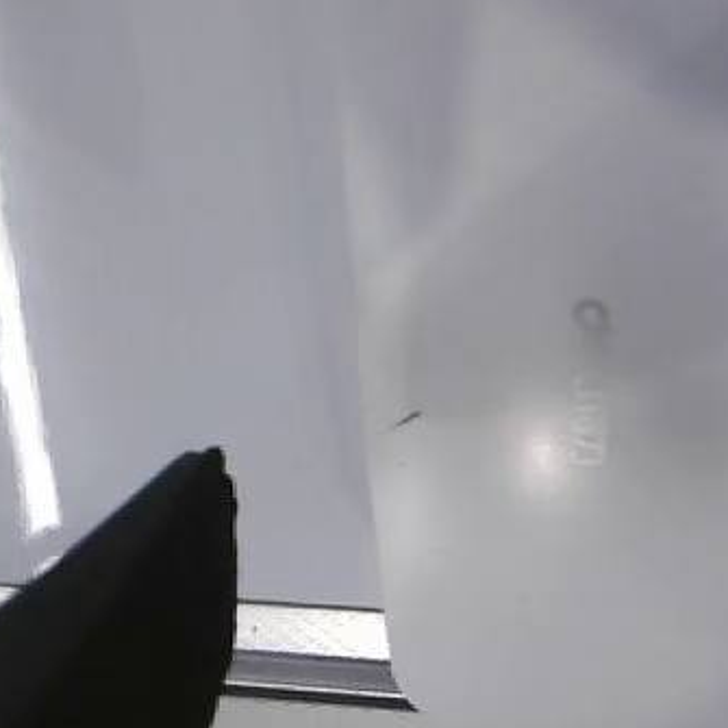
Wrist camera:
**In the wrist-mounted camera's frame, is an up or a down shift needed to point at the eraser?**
Up

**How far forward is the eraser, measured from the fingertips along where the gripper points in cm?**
About 2.4 cm

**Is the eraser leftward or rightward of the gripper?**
Right

